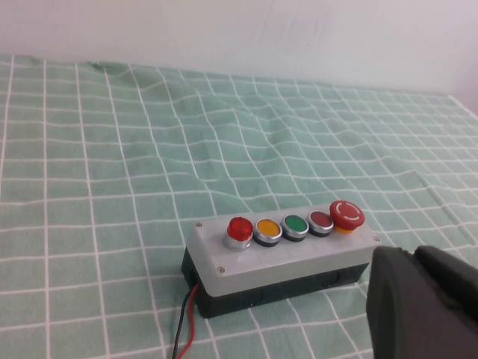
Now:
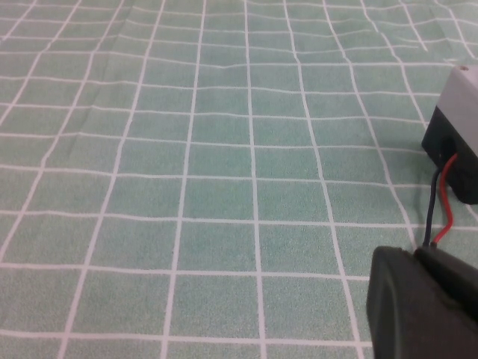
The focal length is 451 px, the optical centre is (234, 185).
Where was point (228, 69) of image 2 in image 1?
[27, 207]
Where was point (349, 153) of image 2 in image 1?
[126, 285]
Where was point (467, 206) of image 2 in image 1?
[206, 321]
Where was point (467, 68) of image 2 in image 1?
[201, 224]
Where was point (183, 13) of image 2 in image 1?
out of view
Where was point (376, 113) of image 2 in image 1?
[150, 242]
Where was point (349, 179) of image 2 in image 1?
[124, 311]
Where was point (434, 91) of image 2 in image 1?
[195, 216]
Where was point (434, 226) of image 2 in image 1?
[180, 344]
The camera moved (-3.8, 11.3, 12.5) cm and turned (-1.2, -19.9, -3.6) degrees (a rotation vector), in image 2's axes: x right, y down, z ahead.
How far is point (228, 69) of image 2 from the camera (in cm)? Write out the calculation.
In image 1: (27, 207)
Lens distortion: small
Without the rotation = (27, 207) rotated by (1.2, 19.9, 3.6) degrees = (196, 189)
Parallax in y = 189 − 69 = 120 px
Pixels from centre = 189 − 185 = 4 px
Depth = (focal length × move down − pixels from centre × move ahead) / parallax = (451 × 11.3 − 4 × 12.5) / 120 = (5096.3 − 50) / 120 = 5046.3 / 120 = 42.1 cm
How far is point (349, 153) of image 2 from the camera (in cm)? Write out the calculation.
In image 1: (126, 285)
Lens distortion: small
Without the rotation = (126, 285) rotated by (1.2, 19.9, 3.6) degrees = (279, 271)
Parallax in y = 271 − 153 = 118 px
Pixels from centre = 271 − 185 = 86 px
Depth = (focal length × move down − pixels from centre × move ahead) / parallax = (451 × 11.3 − 86 × 12.5) / 118 = (5096.3 − 1075) / 118 = 4021.3 / 118 = 34.1 cm
